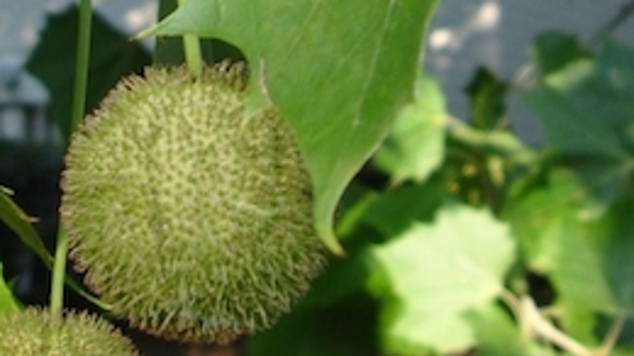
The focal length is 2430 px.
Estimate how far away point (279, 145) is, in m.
0.274
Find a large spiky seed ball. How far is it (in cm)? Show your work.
Position in the image: (191, 206)
Opposite edges: (128, 79), (252, 330)
Size in the image = √((252 - 128)² + (330 - 79)²) = 280 px
True size ≈ 3.1 cm
Distance from the camera = focal length × true size / size in the image = 2430 × 3.1 / 280 = 26.9 cm
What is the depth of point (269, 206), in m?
0.271
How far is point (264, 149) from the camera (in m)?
0.273
